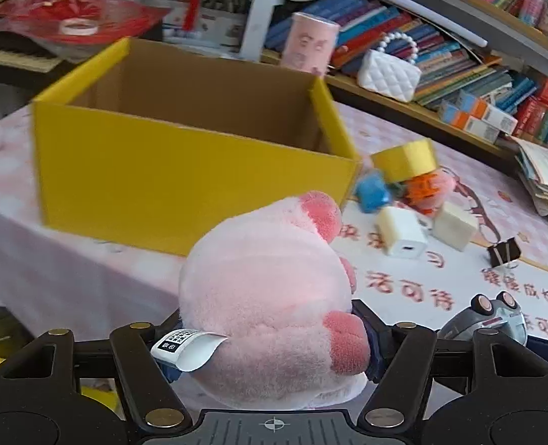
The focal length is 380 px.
What's the camera's distance to the surface at column 474, row 13? [millimeters] Format: JSON
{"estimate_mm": 642}

The surface at column 48, row 48 is how far from the camera? [millimeters] Format: JSON
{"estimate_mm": 502}

Camera-to-surface at column 126, row 391 range? [millimeters] Format: JSON
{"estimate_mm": 67}

Given 560 millimetres, is the surface at column 318, row 3 nearer the camera than that? Format: JSON
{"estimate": false}

camera to the surface at column 151, row 268 distance pls
[millimeters] Format: JSON
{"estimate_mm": 286}

